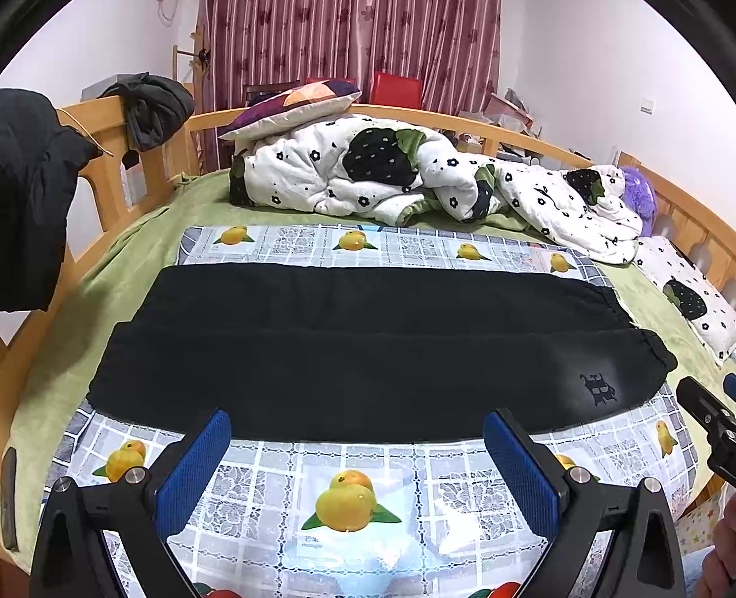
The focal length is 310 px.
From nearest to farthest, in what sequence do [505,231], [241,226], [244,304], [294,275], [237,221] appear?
[244,304] < [294,275] < [241,226] < [237,221] < [505,231]

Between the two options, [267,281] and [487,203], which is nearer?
[267,281]

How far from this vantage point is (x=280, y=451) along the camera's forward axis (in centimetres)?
26.5

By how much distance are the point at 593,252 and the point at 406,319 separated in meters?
0.731

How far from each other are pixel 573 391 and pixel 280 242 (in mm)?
566

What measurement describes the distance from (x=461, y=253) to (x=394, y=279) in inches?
7.99

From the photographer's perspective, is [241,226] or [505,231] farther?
[505,231]

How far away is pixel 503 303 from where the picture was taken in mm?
474

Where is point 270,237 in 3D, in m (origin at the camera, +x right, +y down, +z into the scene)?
(-0.197, -0.128, 0.589)

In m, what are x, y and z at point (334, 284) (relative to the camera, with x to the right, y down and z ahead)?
(-0.053, -0.024, 0.481)

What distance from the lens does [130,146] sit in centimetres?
53.3

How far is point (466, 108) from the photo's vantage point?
2.092 meters

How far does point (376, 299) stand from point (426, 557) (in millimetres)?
354

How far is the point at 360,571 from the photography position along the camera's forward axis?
6.94 inches

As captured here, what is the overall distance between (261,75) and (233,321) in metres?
2.218

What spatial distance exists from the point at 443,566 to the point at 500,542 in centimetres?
6.1

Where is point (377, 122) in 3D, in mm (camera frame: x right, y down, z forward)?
(27, -441, 668)

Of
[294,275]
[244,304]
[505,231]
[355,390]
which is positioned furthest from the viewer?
[505,231]

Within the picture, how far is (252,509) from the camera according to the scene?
211mm

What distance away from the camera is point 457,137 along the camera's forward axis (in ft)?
5.719

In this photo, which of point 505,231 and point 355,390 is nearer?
point 355,390

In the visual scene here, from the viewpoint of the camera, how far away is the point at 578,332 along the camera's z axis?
414 millimetres

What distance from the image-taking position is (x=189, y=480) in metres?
0.067
